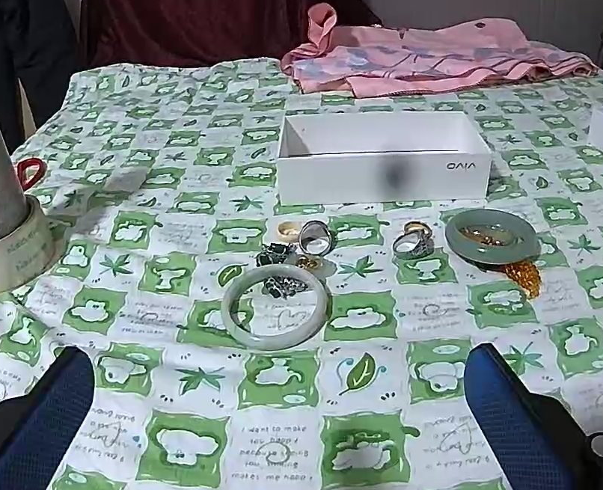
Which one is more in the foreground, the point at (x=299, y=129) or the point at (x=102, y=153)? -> The point at (x=299, y=129).
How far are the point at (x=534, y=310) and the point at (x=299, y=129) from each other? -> About 11.2 inches.
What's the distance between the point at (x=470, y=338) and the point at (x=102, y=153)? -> About 18.3 inches.
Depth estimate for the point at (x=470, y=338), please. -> About 10.5 inches.
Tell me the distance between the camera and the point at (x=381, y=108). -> About 22.1 inches.
